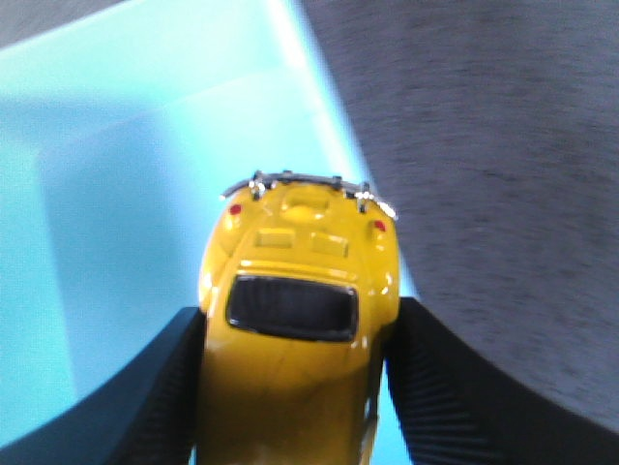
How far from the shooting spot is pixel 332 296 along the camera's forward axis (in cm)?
9.5

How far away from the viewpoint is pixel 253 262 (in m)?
0.098

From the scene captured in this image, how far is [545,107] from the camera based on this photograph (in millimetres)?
323

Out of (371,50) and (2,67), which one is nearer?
(2,67)

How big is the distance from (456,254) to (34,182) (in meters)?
0.306

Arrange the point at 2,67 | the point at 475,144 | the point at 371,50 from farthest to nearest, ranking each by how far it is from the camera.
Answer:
the point at 371,50, the point at 475,144, the point at 2,67

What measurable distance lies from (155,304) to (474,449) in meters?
0.293

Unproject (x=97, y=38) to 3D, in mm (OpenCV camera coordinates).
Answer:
(-125, -101, 280)

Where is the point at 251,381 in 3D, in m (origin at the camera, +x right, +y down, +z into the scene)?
(-0.011, 0.033, 0.094)

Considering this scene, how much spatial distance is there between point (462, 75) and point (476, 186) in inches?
3.21

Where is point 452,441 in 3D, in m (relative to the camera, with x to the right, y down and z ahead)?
(0.024, 0.039, 0.082)

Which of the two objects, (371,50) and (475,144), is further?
(371,50)

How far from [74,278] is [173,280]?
0.243ft

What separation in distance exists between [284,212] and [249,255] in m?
0.013

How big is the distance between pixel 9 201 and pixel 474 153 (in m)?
0.317

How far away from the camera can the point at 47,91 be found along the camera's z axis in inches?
12.13

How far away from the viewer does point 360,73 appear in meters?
0.351

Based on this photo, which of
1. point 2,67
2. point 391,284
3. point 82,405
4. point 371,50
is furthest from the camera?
point 371,50

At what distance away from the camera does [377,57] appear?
13.83 inches

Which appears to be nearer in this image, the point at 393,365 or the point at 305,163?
the point at 393,365

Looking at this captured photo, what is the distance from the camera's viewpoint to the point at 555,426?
6.8 centimetres

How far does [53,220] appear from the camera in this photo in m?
0.357

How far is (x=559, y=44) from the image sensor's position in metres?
0.331
